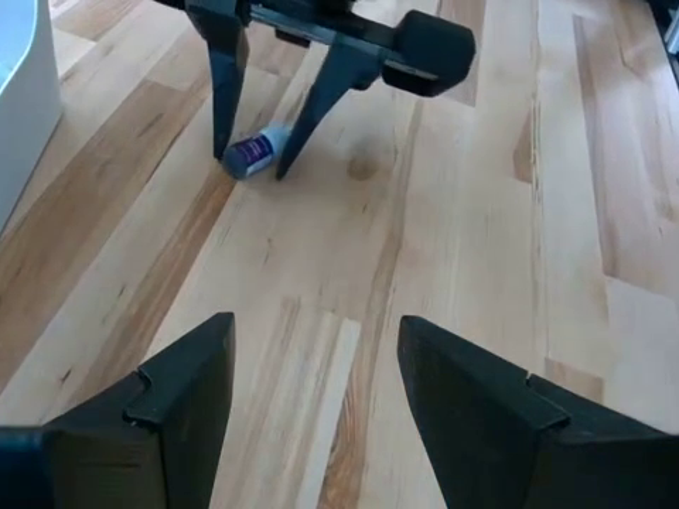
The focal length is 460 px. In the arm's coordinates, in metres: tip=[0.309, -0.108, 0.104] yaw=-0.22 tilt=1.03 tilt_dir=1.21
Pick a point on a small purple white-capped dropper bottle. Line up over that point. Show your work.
Small purple white-capped dropper bottle: at (251, 150)
Where the gripper would land: (255, 453)
Offset right in the picture ≈ -0.013 m
Offset up in the picture ≈ 0.156 m
Picture right, in the arm's axes = (cos(yaw), sin(yaw)) = (cos(-0.22), sin(-0.22)) = (0.976, -0.218)
Picture up, in the arm's axes = (-sin(yaw), cos(yaw)) = (0.218, 0.976)
Move = offset right · picture right + offset up · picture up = -0.013 · (0.976, -0.218) + 0.156 · (0.218, 0.976) = (0.021, 0.155) m
Target = tip + move = (0.309, -0.108) + (0.021, 0.155) = (0.330, 0.047) m
Length of the move = √(0.021² + 0.155²) = 0.156 m
Lined up before moving (within 0.02 m)? 0.156 ≥ 0.02, so no
